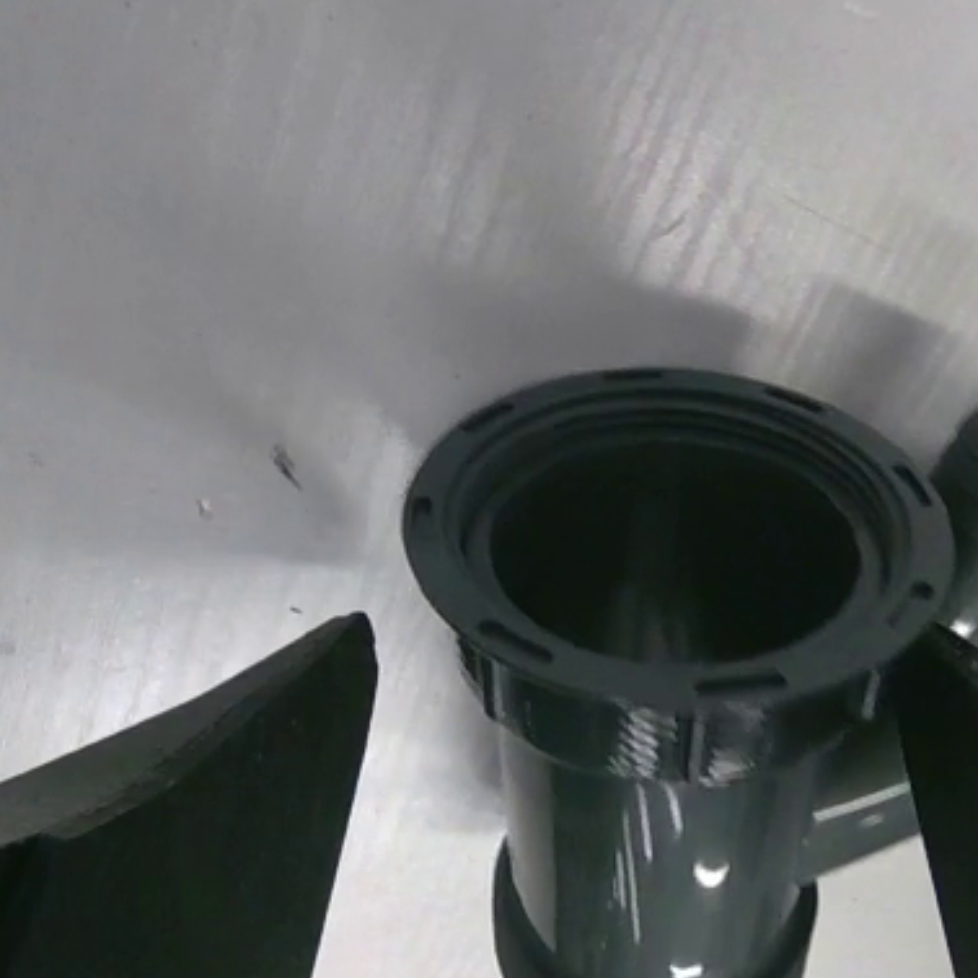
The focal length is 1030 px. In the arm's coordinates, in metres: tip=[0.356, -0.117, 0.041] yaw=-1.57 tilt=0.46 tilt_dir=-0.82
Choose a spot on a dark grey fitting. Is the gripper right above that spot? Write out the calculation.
Dark grey fitting: pixel (684, 567)
Spot straight below the gripper: (621, 641)
Error right in the image ~ 0.011 m
Error up in the image ~ 0.007 m
Image right, in the arm's axes = (cos(yaw), sin(yaw)) = (cos(-1.57), sin(-1.57)) = (0.001, -1.000)
Image up, in the arm's axes = (-sin(yaw), cos(yaw)) = (1.000, 0.001)
Move = error right * image right + error up * image up = 0.011 * (0.001, -1.000) + 0.007 * (1.000, 0.001) = (0.007, -0.011) m
Target = tip + move = (0.356, -0.117) + (0.007, -0.011) = (0.363, -0.128) m
Length of the move = sqrt(0.007**2 + (-0.011)**2) = 0.013 m
Lined up (within 0.02 m)? 0.013 < 0.02, so yes
